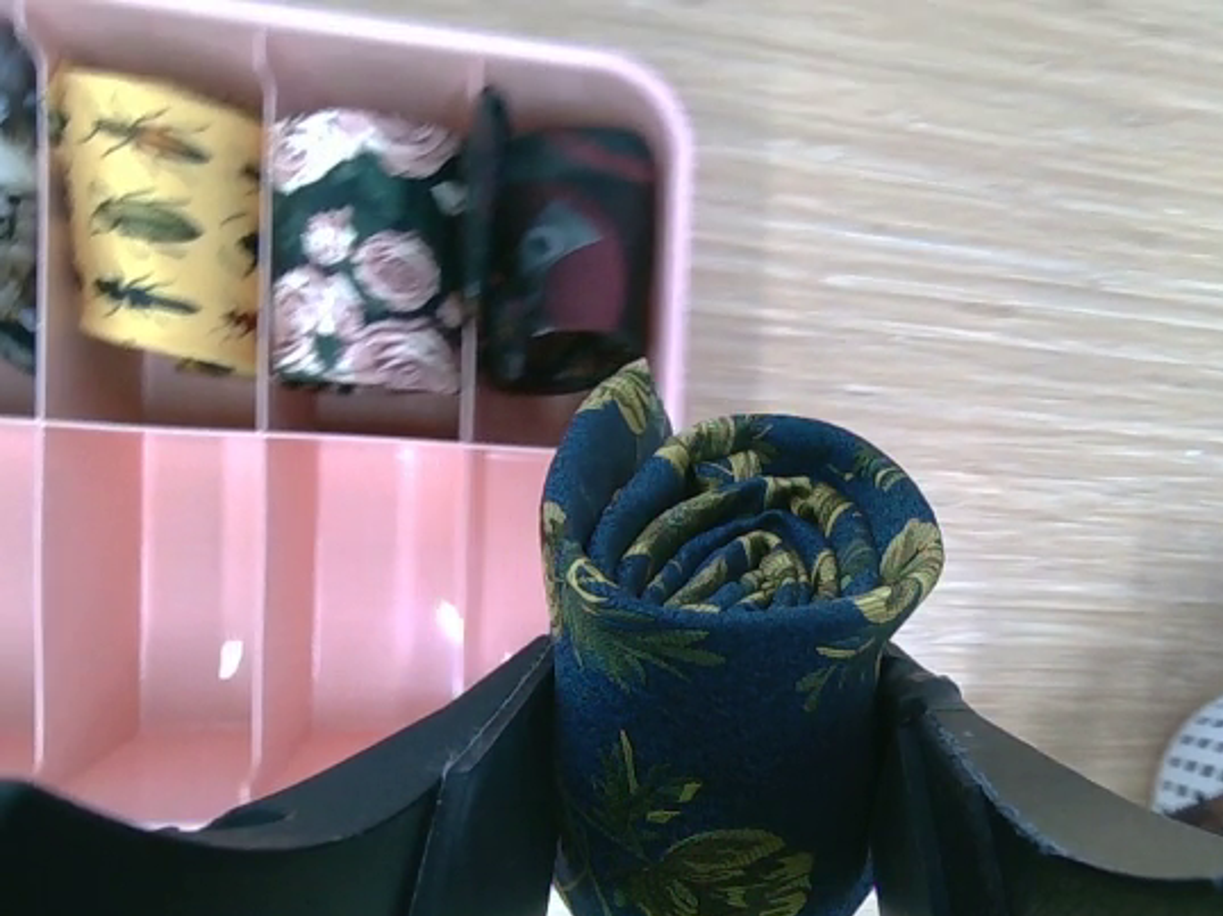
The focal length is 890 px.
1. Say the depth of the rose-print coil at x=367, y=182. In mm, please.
I'd estimate 244 mm.
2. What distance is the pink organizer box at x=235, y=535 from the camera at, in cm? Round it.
32 cm from the camera.
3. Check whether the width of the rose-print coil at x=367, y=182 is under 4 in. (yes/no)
Yes
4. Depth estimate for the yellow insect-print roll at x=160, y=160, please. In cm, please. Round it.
24 cm from the camera.
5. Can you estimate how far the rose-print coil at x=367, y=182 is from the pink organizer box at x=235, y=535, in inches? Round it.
It comes to 6 in.
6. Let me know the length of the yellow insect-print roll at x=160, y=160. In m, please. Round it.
It's 0.07 m long.
